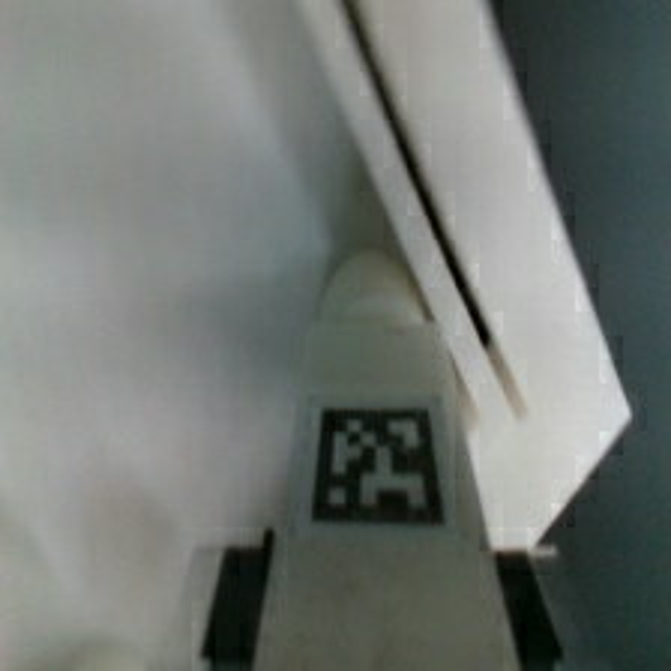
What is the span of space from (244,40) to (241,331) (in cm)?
4.7

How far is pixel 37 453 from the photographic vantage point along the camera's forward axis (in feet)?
0.490

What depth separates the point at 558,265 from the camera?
0.114 meters

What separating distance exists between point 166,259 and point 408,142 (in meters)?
0.075

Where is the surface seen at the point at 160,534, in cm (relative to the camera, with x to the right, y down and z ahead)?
(-5.9, 3.8, 15.6)

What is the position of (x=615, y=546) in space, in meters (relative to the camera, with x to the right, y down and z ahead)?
(0.095, 0.042, 0.164)

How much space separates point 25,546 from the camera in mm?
155

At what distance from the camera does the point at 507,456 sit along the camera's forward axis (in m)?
0.122

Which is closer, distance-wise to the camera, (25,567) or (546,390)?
(546,390)

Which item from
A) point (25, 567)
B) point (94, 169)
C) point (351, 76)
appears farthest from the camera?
point (25, 567)

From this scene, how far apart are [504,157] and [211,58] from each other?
0.079 metres

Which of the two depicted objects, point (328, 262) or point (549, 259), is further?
point (328, 262)

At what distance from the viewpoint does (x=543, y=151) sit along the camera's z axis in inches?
5.45

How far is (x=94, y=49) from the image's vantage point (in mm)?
129

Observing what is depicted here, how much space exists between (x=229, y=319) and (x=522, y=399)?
84mm

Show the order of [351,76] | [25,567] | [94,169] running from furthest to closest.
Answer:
[25,567] > [94,169] > [351,76]

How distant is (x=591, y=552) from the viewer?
0.164 m

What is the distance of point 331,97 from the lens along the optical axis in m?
0.133

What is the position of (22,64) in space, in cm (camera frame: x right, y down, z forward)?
(-8.7, -4.1, 12.9)

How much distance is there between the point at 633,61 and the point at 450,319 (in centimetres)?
7.2

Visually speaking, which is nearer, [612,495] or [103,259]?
[103,259]

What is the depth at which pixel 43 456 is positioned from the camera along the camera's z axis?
0.491 ft

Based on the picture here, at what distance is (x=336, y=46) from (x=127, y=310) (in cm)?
8.0
